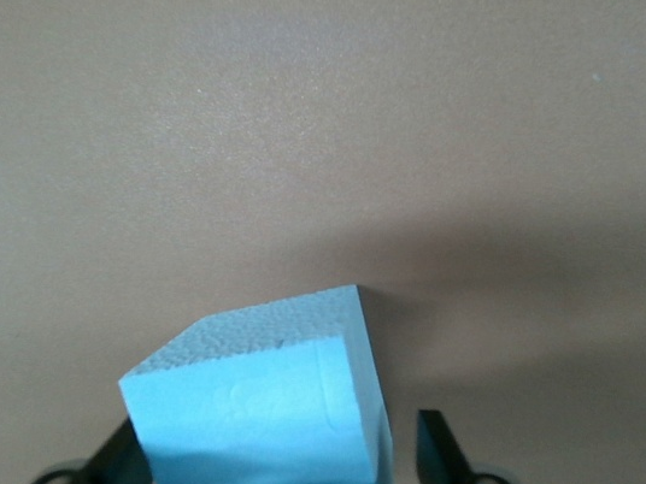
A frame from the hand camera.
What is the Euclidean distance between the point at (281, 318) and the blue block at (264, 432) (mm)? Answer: 37 millimeters.
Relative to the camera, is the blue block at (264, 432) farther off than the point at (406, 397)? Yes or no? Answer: No.
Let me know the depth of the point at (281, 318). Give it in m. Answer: 0.138 meters.
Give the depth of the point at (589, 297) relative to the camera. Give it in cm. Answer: 15.6 centimeters.
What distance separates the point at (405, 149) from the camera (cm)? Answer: 15.9 centimeters.
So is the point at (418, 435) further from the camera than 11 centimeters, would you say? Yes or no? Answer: Yes.
